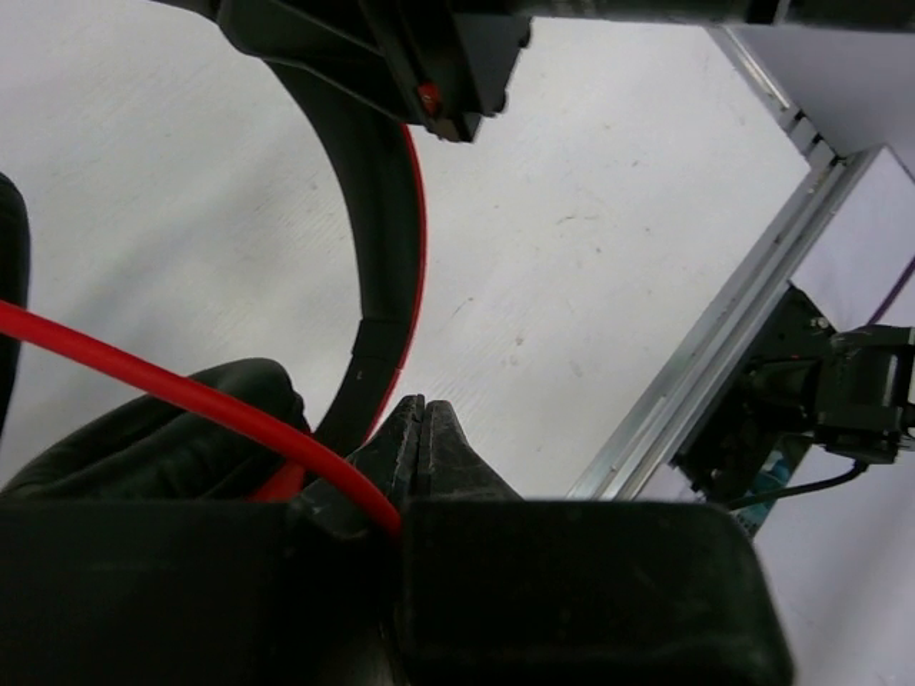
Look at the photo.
Input: In this picture, how far from the camera is the headband near (379, 229)? [centimeters] Number only.
Output: 19.0
Input: Looking at the gripper, is the headband near (379, 229) off to its left or its right?
Output: left
